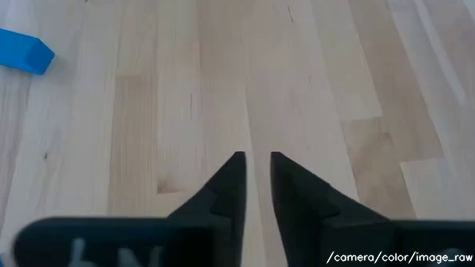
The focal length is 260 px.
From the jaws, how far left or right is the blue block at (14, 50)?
23.8 cm left.

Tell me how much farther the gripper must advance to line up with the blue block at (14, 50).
Approximately 17.9 cm.

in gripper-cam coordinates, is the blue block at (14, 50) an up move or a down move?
I'd say up.

